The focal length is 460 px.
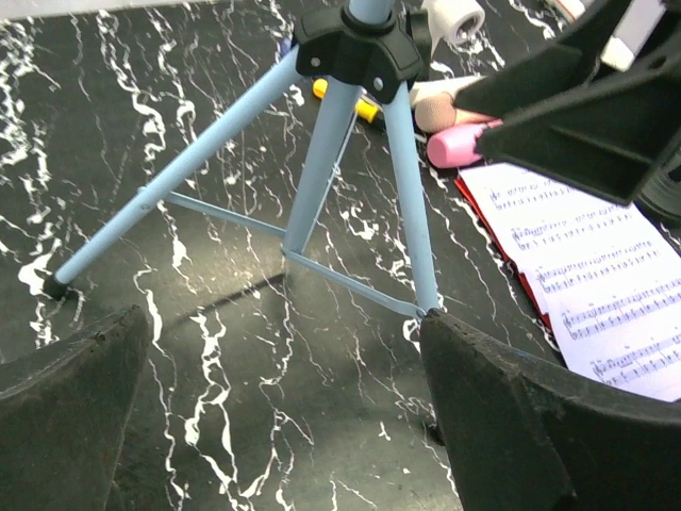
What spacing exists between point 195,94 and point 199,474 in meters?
0.400

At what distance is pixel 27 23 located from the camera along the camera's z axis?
50.5cm

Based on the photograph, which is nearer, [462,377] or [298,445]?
[462,377]

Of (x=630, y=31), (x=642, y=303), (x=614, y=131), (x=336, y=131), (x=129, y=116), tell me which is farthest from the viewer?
(x=630, y=31)

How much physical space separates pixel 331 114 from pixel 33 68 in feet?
1.388

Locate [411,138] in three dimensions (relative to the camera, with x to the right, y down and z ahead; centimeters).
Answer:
(3.5, -5.9, 24.1)

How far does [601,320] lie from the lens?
50.4cm

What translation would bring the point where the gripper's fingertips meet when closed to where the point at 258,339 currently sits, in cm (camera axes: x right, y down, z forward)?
(-5.5, 5.5, 25.6)

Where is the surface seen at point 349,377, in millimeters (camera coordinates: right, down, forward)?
(7, 108, 410)

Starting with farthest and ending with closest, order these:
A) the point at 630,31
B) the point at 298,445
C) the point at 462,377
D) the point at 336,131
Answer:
the point at 630,31
the point at 298,445
the point at 336,131
the point at 462,377

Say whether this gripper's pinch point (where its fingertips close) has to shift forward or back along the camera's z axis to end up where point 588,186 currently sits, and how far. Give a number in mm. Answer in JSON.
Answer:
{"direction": "forward", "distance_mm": 100}

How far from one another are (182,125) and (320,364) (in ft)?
0.980

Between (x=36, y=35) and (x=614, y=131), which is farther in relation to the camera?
(x=36, y=35)

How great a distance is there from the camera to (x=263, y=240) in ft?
1.478

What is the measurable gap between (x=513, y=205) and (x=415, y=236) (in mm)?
317

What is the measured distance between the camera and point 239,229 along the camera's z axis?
0.450 m

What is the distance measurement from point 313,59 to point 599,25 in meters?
0.187

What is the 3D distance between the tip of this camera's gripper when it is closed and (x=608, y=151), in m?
0.191

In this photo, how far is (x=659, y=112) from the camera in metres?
0.229

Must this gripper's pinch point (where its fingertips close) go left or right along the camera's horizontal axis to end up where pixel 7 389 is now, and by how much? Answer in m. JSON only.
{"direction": "left", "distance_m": 0.039}

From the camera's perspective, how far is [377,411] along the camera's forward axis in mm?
402

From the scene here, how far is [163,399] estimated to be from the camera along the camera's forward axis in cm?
36.0

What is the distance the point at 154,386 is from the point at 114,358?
0.276 meters

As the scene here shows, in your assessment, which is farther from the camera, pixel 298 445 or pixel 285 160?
pixel 285 160

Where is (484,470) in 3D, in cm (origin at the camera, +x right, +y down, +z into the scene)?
(3.2, 4.7, 10.5)

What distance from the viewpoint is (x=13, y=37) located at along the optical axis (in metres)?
0.492

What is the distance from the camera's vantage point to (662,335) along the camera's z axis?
1.674 feet
